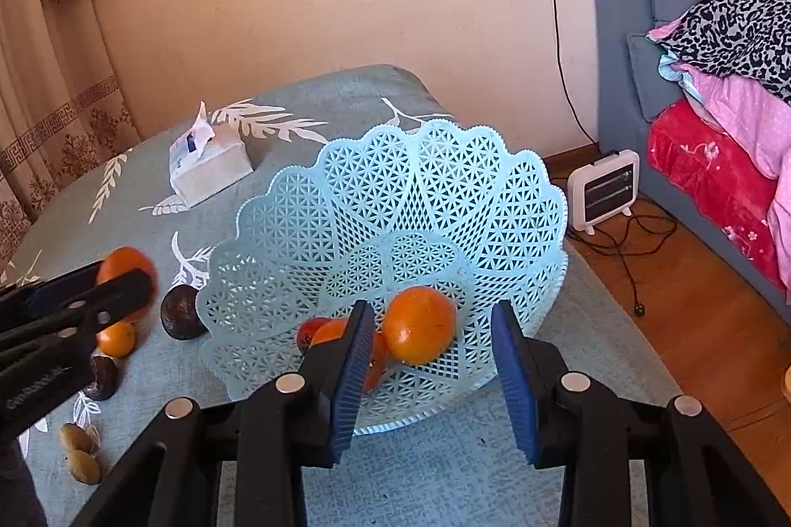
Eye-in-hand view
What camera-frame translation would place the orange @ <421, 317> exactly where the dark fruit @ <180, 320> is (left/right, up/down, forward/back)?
17.3 cm left / 2.5 cm down / 4.2 cm forward.
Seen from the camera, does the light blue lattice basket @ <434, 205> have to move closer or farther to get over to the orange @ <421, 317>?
Closer.
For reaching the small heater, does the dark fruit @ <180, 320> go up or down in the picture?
Up.
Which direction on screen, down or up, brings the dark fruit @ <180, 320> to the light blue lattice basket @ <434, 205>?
Up.
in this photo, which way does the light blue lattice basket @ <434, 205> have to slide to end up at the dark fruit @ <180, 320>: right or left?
Left.
